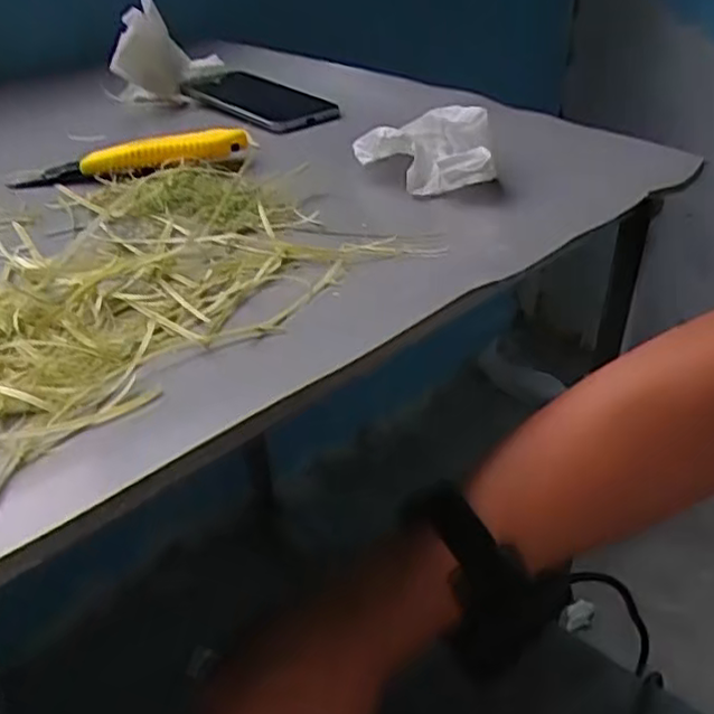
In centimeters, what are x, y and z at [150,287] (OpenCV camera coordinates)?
(-11.0, -3.7, 39.7)

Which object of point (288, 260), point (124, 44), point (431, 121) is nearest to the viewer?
point (288, 260)

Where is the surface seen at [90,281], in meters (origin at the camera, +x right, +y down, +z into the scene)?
(-0.142, -0.040, 0.396)

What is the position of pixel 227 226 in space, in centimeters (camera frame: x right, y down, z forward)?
(-8.1, -8.2, 46.9)

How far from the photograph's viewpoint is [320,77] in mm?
763

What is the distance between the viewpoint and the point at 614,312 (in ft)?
1.76

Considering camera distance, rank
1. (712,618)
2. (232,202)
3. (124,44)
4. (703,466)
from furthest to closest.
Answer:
1. (712,618)
2. (124,44)
3. (232,202)
4. (703,466)

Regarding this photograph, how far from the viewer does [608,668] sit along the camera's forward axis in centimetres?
50.1

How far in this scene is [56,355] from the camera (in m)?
0.34

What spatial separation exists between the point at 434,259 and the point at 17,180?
321mm

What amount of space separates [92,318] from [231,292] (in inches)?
2.81

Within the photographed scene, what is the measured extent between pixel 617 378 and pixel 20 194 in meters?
0.42

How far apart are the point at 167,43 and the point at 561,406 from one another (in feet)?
1.67

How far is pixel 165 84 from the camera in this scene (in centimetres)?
67.9

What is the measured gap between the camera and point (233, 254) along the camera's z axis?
1.434 feet

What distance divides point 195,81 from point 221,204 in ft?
0.99

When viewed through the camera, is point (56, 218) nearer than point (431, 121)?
Yes

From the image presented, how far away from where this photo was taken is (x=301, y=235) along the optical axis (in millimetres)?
464

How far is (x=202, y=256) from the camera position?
43.4cm

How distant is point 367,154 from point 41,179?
23.6 centimetres

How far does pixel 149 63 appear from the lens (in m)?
0.66

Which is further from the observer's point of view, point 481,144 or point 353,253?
point 481,144

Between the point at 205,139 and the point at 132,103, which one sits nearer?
the point at 205,139
